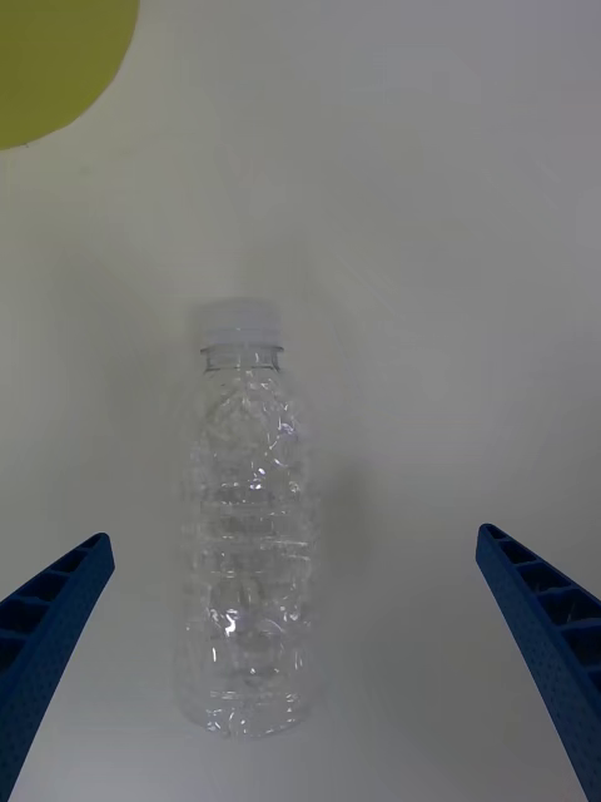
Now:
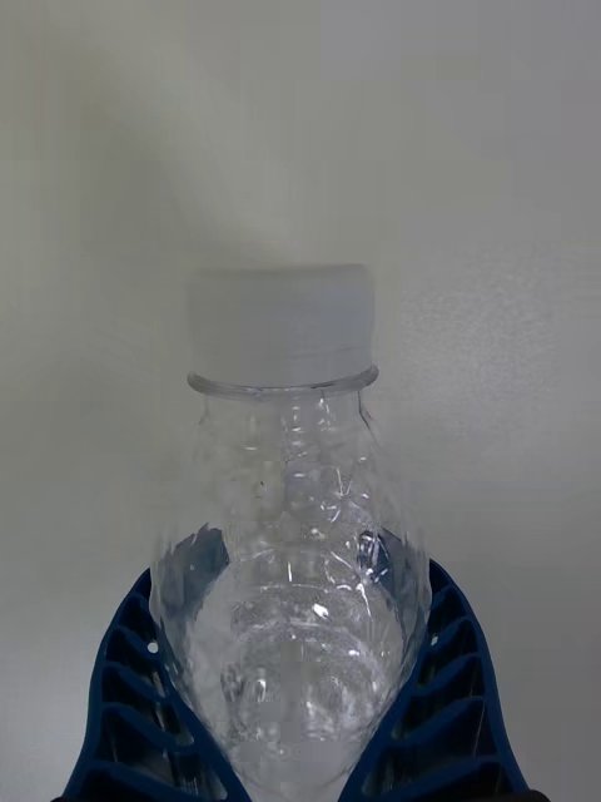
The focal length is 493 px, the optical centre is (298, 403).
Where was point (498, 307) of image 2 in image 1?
[393, 332]
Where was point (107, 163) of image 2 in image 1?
[147, 255]
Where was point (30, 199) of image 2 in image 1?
[98, 278]
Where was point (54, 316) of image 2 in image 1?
[110, 350]
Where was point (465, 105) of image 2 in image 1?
[362, 217]
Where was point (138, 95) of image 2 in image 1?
[168, 217]
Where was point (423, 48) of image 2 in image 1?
[336, 188]
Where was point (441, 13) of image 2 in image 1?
[344, 170]
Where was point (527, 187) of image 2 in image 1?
[403, 261]
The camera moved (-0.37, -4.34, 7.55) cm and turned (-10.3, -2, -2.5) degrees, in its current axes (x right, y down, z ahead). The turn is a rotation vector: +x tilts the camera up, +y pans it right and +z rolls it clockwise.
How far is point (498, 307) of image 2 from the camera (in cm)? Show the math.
Same point in image 1: (393, 332)
Lens distortion: small
Corrected for the turn = (393, 332) rotated by (10.3, 2, 2.5) degrees = (421, 242)
Disparity in x = 421 - 498 = -77 px
Pixels from centre = 421 - 298 = 123 px
Depth = (focal length × move right - pixels from centre × move ahead) / disparity = (493 × (-0.37) - 123 × 7.55) / (-77) = (-182.41 - 928.65) / (-77) = -1111.06 / (-77) = 14.4 cm
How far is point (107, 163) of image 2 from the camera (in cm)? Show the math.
Same point in image 1: (147, 255)
Lens distortion: small
Corrected for the turn = (147, 255) rotated by (10.3, 2, 2.5) degrees = (164, 147)
Disparity in x = 164 - 107 = 57 px
Pixels from centre = 164 - 298 = -134 px
Depth = (focal length × move right - pixels from centre × move ahead) / disparity = (493 × (-0.37) - (-134) × 7.55) / 57 = (-182.41 - (-1011.7)) / 57 = 829.29 / 57 = 14.5 cm
